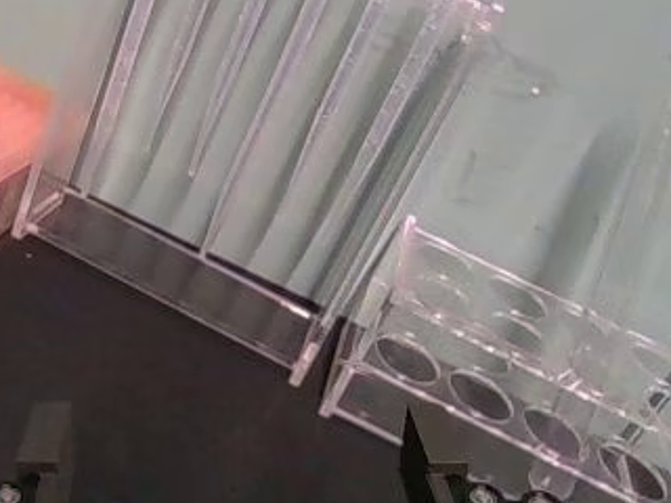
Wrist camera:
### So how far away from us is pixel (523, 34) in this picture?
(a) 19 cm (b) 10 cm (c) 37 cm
c

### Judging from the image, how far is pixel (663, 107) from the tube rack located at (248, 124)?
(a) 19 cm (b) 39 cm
a

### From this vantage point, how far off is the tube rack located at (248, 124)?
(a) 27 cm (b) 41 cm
b

